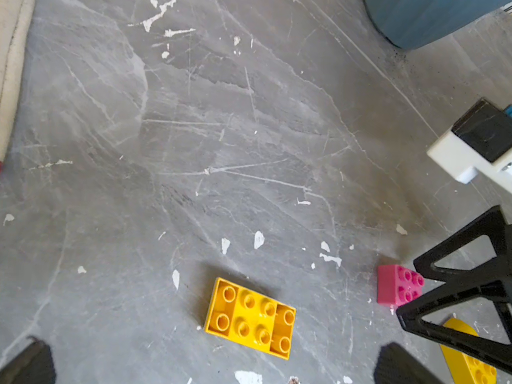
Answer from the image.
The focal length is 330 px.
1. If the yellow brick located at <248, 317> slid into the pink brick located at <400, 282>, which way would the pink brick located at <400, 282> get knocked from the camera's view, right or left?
right
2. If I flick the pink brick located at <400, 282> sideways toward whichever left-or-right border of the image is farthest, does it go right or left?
left
